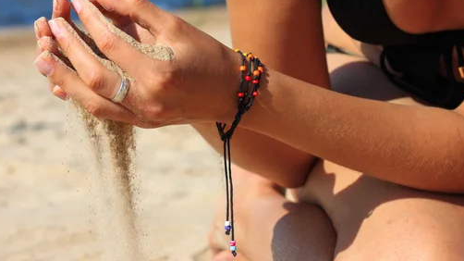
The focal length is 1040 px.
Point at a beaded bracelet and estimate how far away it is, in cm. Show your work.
Pixel: (242, 106)
Edge pixels: (231, 253), (250, 53)
Apparent size = √((250 − 231)² + (253 − 53)²) = 201 px
Real size ≈ 15.5 cm
Depth = focal length × real size ÷ apparent size = 1040 × 15.5 ÷ 201 = 80.2 cm
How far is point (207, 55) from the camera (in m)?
0.771
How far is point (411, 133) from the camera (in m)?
0.908
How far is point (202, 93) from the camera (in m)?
0.773
